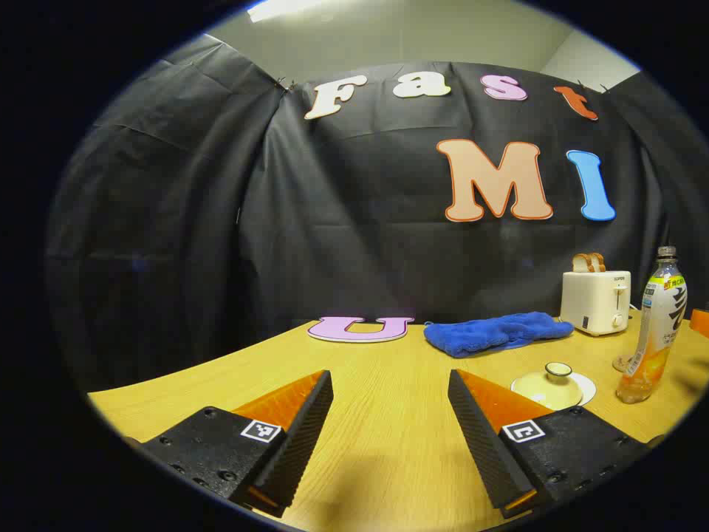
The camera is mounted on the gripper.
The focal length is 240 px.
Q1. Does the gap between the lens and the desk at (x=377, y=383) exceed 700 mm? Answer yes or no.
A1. no

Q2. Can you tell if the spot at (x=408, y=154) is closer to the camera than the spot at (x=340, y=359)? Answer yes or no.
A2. no

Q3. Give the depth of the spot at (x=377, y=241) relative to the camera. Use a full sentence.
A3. Measured from the camera, the spot at (x=377, y=241) is 771 mm away.

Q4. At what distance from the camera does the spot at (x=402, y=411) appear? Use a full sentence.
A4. The camera sees the spot at (x=402, y=411) at a depth of 223 mm.

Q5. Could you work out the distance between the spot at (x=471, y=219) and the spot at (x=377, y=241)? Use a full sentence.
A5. The real-world distance between the spot at (x=471, y=219) and the spot at (x=377, y=241) is approximately 316 mm.

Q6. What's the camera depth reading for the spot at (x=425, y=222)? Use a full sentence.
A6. Measured from the camera, the spot at (x=425, y=222) is 714 mm away.

